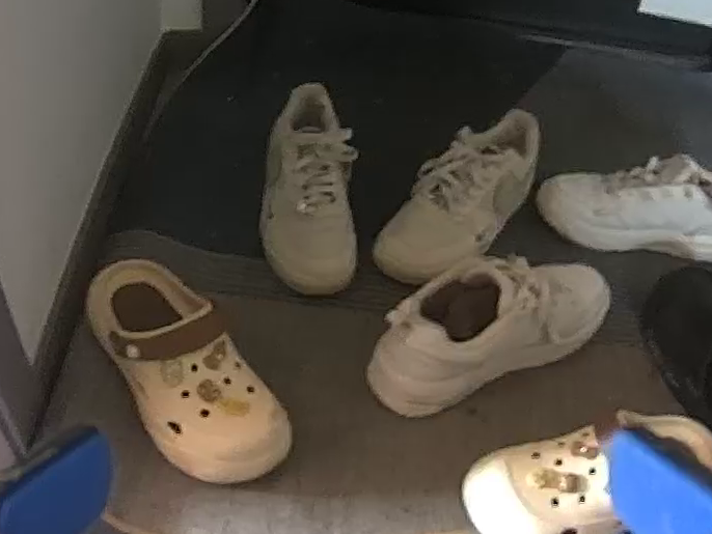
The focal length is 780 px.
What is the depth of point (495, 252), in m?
0.92
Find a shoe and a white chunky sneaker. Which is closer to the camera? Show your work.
Shoe: pixel (490, 318), depth: about 71.3 cm
White chunky sneaker: pixel (675, 206), depth: about 89.5 cm
Comparison: 71.3 < 89.5
Answer: shoe
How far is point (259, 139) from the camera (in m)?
1.03
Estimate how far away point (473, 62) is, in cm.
124.2
